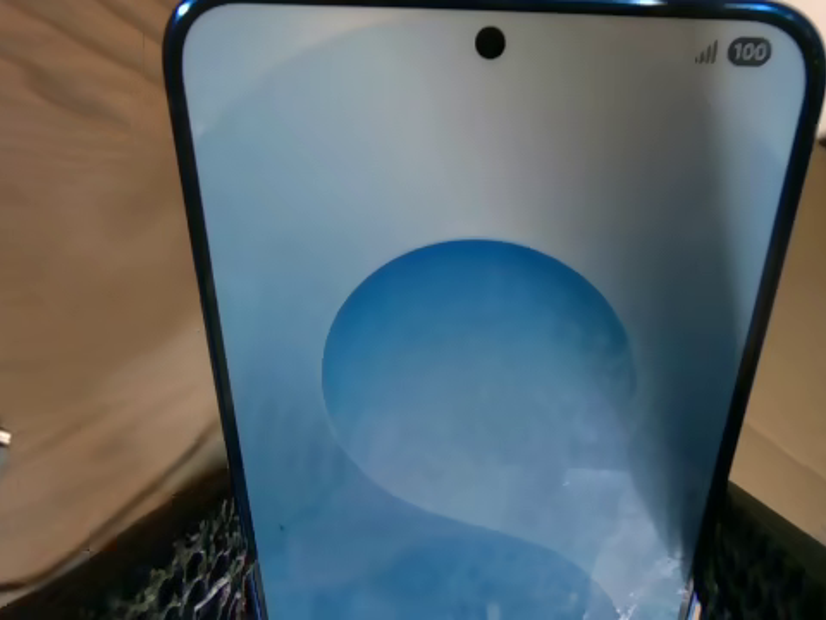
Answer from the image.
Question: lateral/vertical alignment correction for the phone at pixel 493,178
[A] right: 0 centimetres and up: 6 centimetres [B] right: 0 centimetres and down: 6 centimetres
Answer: [A] right: 0 centimetres and up: 6 centimetres

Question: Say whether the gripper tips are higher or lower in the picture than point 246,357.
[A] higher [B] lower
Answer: [B] lower

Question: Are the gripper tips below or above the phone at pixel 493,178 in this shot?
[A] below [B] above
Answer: [A] below

